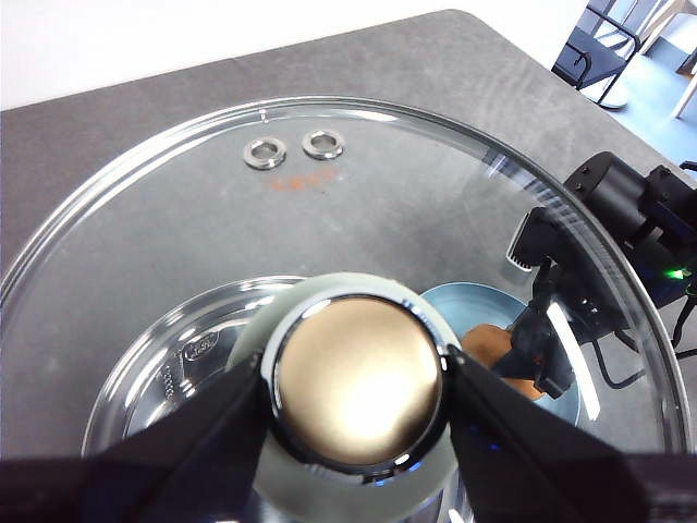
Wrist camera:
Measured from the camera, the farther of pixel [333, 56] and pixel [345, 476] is pixel [333, 56].
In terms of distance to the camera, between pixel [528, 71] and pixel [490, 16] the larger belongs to pixel [490, 16].
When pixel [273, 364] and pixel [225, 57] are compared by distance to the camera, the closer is pixel [273, 364].
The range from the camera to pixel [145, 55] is sixty-eight centimetres.
